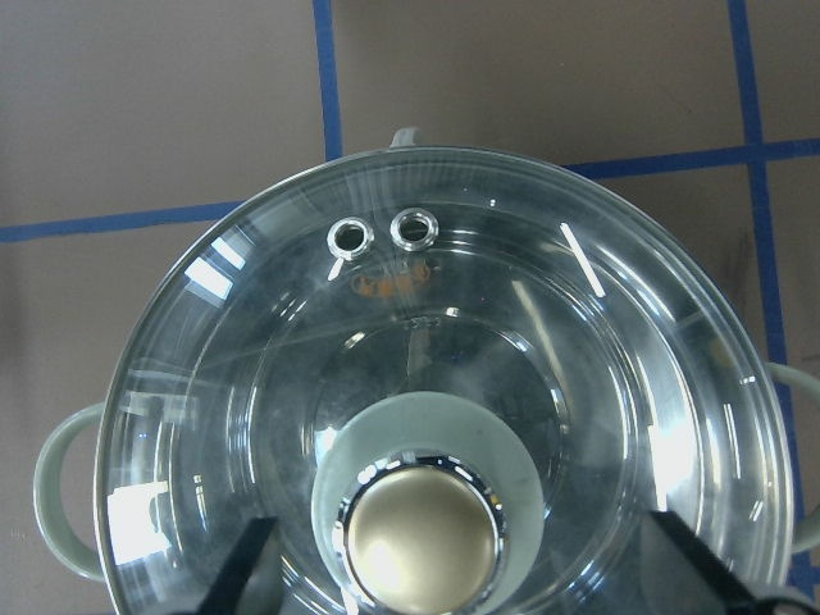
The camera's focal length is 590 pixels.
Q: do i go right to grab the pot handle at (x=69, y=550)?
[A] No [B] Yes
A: [A] No
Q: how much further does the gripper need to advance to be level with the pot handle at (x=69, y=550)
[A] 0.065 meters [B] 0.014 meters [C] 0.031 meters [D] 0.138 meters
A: [A] 0.065 meters
